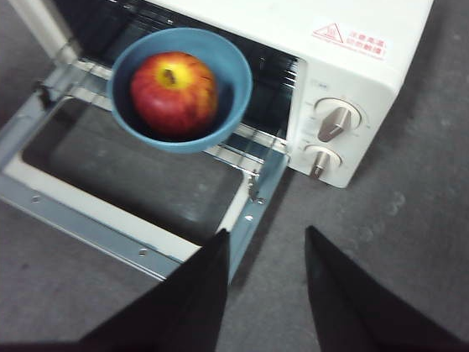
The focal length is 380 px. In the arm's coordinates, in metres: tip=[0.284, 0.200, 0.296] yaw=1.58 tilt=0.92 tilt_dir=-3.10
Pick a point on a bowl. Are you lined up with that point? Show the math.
Bowl: pixel (230, 76)
Spot straight below the gripper: (275, 333)
Error right in the image ~ -0.040 m
Error up in the image ~ 0.205 m
Image right, in the arm's axes = (cos(yaw), sin(yaw)) = (cos(1.58), sin(1.58)) = (-0.009, 1.000)
Image up, in the arm's axes = (-sin(yaw), cos(yaw)) = (-1.000, -0.009)
Move = error right * image right + error up * image up = -0.040 * (-0.009, 1.000) + 0.205 * (-1.000, -0.009) = (-0.205, -0.042) m
Target = tip + move = (0.284, 0.200) + (-0.205, -0.042) = (0.079, 0.158) m
Distance to move = sqrt((-0.205)**2 + (-0.042)**2) = 0.209 m
Lined up (within 0.02 m)? 0.209 >= 0.02, so no
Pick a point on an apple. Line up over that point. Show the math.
Apple: pixel (174, 93)
Spot straight below the gripper: (275, 333)
Error right in the image ~ -0.080 m
Error up in the image ~ 0.160 m
Image right, in the arm's axes = (cos(yaw), sin(yaw)) = (cos(1.58), sin(1.58)) = (-0.009, 1.000)
Image up, in the arm's axes = (-sin(yaw), cos(yaw)) = (-1.000, -0.009)
Move = error right * image right + error up * image up = -0.080 * (-0.009, 1.000) + 0.160 * (-1.000, -0.009) = (-0.159, -0.081) m
Target = tip + move = (0.284, 0.200) + (-0.159, -0.081) = (0.125, 0.119) m
Distance to move = sqrt((-0.159)**2 + (-0.081)**2) = 0.178 m
Lined up to begin with (within 0.02 m)? 0.178 >= 0.02, so no
